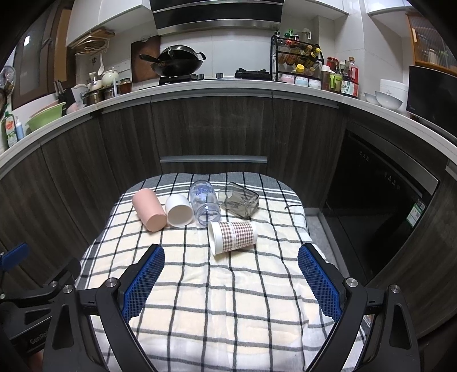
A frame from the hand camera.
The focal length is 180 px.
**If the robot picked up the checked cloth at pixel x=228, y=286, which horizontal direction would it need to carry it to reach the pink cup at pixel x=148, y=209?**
left

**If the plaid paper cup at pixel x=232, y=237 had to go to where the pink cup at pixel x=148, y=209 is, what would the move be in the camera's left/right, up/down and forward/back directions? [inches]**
left 8.0 inches; up 1.8 inches; forward 2.1 inches

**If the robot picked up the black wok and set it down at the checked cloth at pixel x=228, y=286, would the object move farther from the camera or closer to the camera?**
closer

